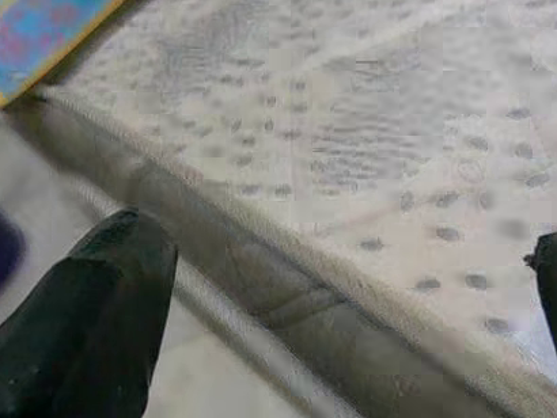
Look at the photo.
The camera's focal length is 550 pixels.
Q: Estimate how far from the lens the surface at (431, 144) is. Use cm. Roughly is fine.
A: I'd estimate 22cm.
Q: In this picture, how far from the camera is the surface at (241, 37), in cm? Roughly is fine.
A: 32cm.
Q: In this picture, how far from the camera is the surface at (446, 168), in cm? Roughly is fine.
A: I'd say 21cm.
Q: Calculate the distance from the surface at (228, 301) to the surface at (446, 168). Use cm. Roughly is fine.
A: About 14cm apart.
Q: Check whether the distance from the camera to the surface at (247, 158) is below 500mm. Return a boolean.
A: true
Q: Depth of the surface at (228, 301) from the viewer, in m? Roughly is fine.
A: Close to 0.29m.
